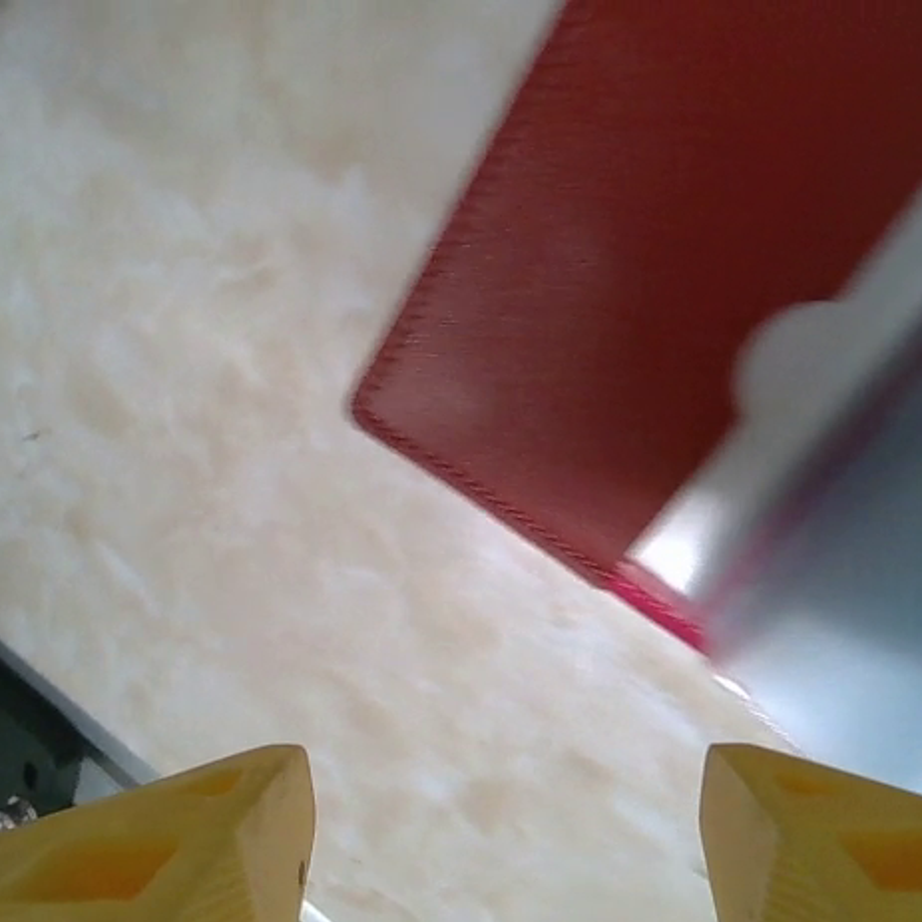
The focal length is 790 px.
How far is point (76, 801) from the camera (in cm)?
25.8
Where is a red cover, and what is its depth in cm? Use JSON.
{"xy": [697, 160], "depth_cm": 12.6}
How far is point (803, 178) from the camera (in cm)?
12.2
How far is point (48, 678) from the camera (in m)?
0.250
